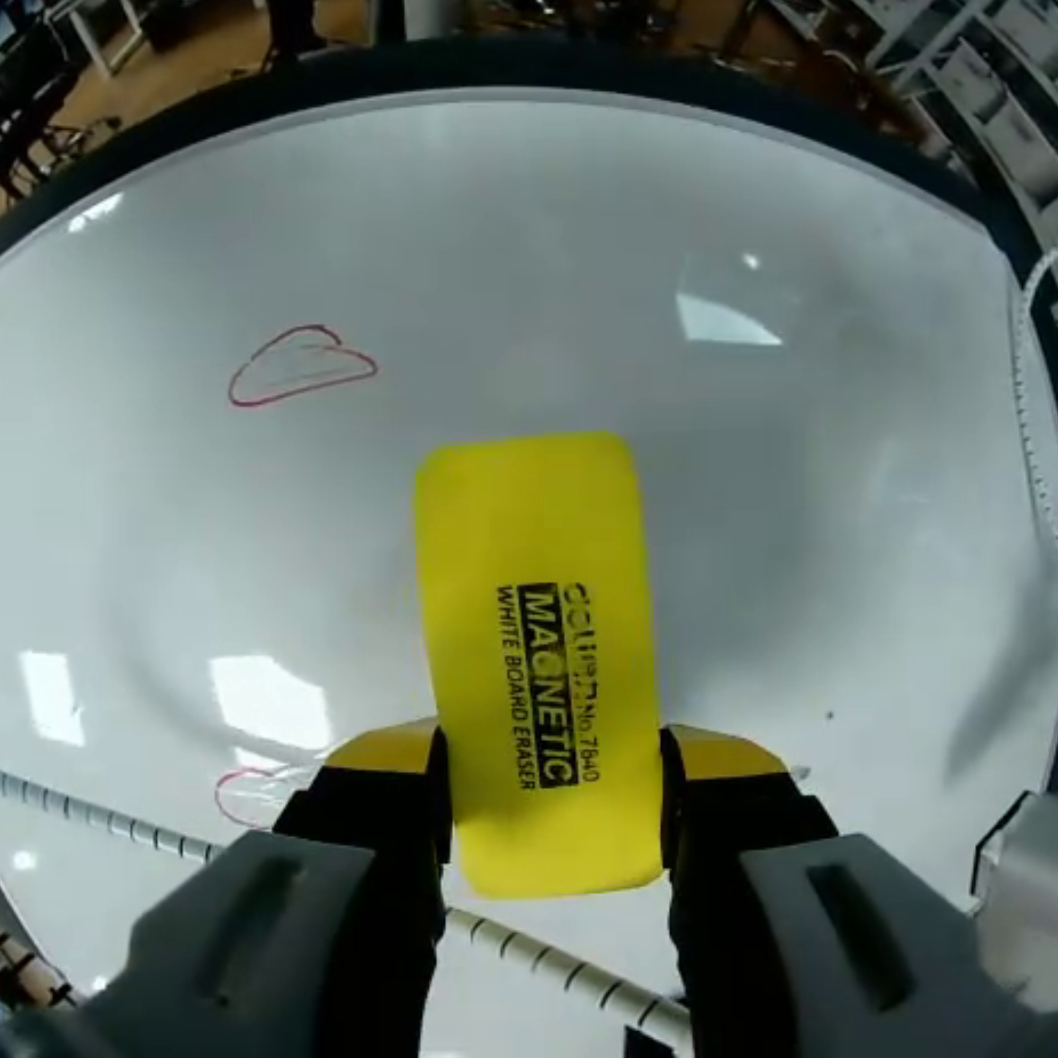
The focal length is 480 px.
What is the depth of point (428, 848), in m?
0.06
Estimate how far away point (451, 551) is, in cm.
9.7
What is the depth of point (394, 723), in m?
0.14
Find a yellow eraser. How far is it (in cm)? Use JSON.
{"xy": [531, 531], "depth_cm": 9.7}
